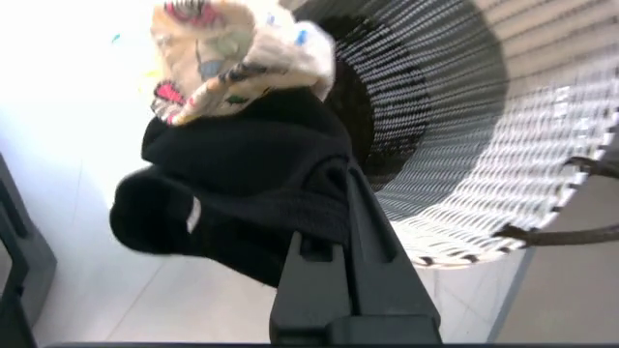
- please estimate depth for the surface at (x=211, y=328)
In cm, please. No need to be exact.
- Depth: 64 cm.
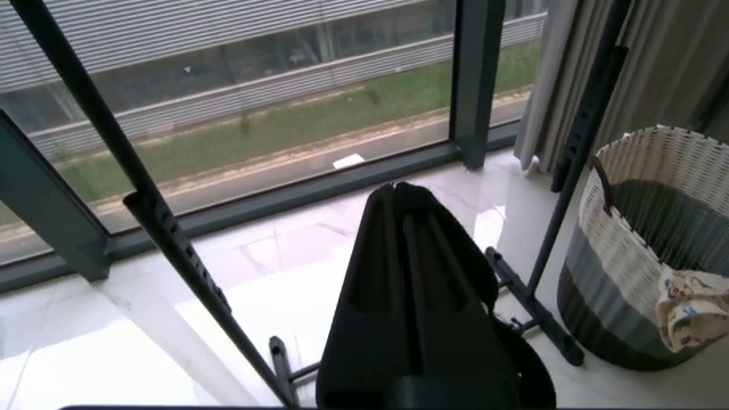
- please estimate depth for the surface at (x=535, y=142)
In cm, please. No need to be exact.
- Depth: 143 cm.
